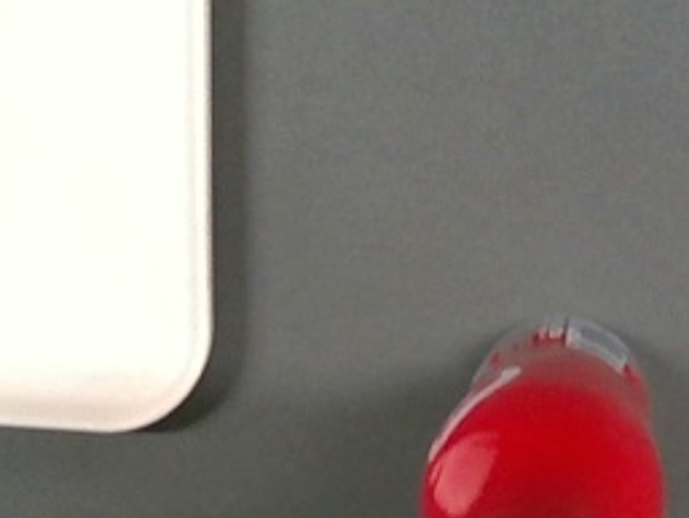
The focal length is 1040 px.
**Question:** How much distance separates the camera from the point at (304,398)? In m, please.
**Answer:** 0.327

**Question:** In this picture, how far from the camera is the point at (135,411)? In m, please.
**Answer:** 0.334

**Question:** Find the depth of the point at (564,473). In m, please.
**Answer:** 0.181

